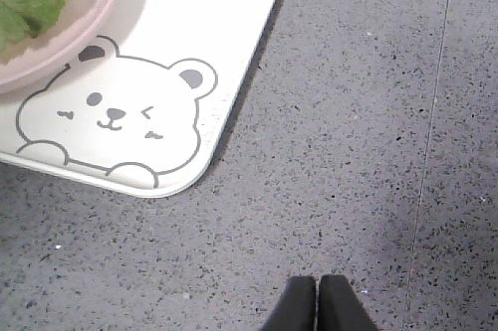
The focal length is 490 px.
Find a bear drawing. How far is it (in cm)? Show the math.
Location: (126, 117)
Endpoints: (41, 89), (197, 130)
Apparent size = √((197 - 41)² + (130 - 89)²) = 161 px
Real size ≈ 10.4 cm
Distance = focal length · real size / apparent size = 490 · 10.4 / 161 = 31.7 cm
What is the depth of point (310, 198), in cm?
30.2
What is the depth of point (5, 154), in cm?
29.0
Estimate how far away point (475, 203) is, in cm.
30.8
